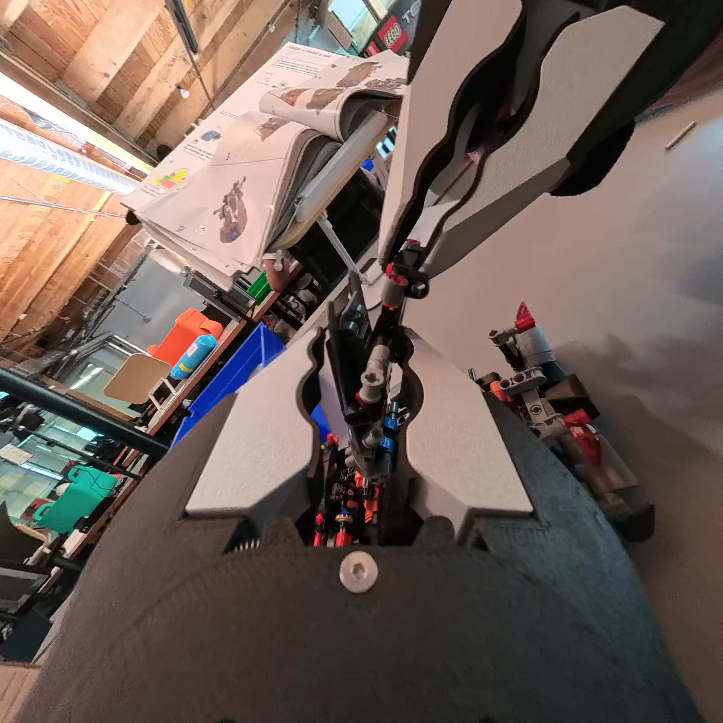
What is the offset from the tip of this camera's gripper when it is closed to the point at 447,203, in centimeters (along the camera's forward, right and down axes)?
(38.0, 15.0, -26.2)

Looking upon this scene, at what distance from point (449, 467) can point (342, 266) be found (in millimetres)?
1412

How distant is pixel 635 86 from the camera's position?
0.092 m

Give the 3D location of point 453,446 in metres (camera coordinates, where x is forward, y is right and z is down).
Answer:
(0.075, 0.023, 0.021)

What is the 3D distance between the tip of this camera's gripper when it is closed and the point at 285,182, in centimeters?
31.3

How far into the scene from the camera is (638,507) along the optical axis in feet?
0.384

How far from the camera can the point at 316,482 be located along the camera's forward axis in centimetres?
7.5

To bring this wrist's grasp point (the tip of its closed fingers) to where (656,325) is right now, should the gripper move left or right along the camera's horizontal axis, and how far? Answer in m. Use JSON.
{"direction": "right", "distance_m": 0.162}

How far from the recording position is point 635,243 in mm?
207

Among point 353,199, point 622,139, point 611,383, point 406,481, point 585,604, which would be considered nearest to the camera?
point 585,604

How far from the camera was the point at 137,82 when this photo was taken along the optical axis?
413.0 centimetres

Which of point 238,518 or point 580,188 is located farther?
point 580,188

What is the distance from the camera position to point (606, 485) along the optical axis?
114mm

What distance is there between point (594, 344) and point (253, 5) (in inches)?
298.24

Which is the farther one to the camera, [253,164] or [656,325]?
[253,164]

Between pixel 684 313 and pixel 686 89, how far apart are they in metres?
0.103

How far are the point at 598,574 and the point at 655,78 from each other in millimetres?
136

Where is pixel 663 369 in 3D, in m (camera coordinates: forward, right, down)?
(0.151, 0.151, 0.004)

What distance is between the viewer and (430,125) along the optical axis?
111mm

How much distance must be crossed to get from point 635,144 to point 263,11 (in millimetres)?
7460

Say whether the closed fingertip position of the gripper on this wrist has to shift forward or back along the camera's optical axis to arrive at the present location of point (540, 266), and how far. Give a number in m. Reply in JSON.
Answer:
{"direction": "forward", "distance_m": 0.109}

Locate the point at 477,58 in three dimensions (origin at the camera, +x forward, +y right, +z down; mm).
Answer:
(104, 40, -104)

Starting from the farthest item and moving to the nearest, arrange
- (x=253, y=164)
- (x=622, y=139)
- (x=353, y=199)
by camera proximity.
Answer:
(x=353, y=199), (x=253, y=164), (x=622, y=139)

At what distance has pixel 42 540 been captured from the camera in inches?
79.94

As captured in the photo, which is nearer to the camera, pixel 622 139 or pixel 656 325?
pixel 622 139

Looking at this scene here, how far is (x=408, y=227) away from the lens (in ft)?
0.408

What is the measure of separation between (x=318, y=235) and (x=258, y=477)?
134.8 cm
